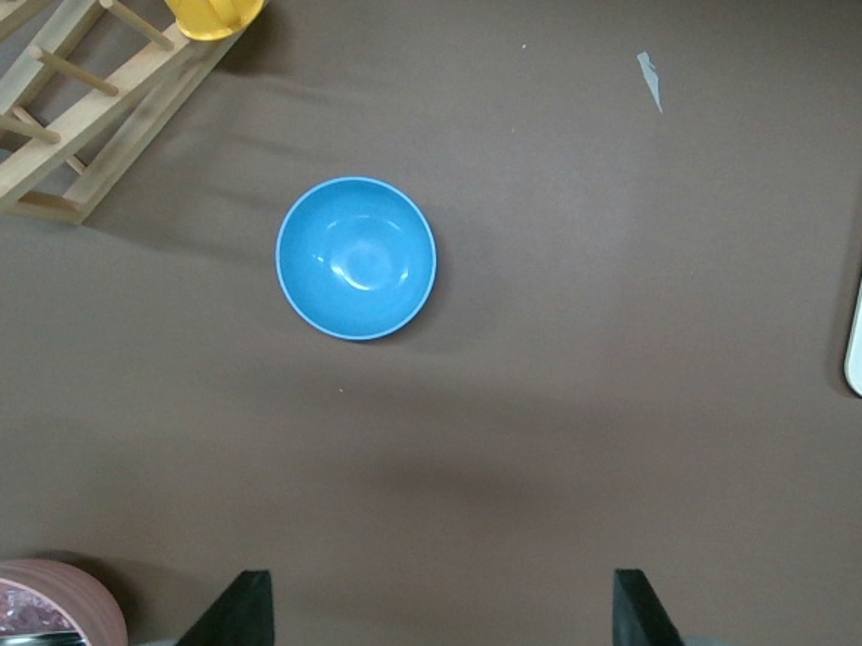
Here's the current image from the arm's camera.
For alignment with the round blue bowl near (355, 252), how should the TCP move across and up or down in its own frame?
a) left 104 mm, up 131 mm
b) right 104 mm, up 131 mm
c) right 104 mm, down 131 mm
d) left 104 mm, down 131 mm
a
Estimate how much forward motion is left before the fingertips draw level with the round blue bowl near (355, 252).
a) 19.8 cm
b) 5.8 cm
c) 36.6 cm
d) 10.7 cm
c
